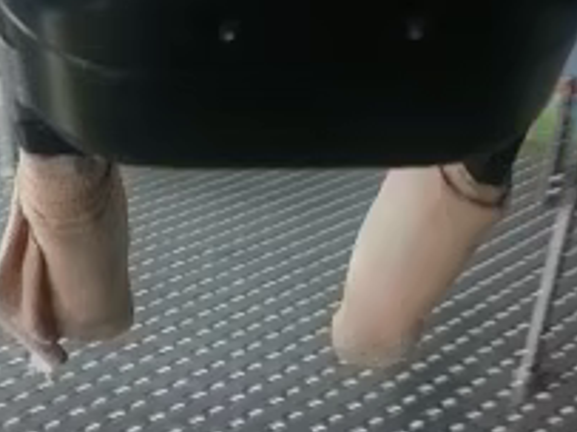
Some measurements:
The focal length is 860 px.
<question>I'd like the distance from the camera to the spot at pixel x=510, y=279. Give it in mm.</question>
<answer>585</answer>
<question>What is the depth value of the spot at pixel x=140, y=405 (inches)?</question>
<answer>16.9</answer>
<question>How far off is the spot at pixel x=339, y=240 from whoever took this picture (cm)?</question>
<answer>61.3</answer>
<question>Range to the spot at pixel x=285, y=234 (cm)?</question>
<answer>61.3</answer>
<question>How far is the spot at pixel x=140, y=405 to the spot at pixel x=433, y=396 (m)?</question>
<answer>0.153</answer>
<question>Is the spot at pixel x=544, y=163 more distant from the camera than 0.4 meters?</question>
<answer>Yes</answer>
